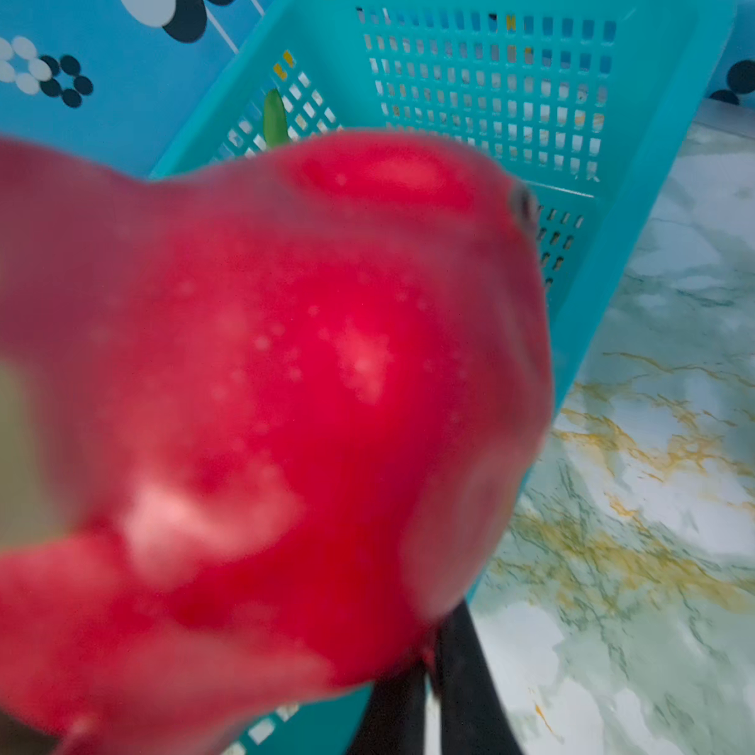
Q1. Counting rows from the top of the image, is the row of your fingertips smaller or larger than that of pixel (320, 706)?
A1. smaller

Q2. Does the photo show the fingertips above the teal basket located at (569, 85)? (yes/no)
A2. no

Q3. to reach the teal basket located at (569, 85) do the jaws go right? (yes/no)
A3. yes

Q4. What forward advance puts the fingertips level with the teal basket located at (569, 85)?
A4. 22.2 centimetres

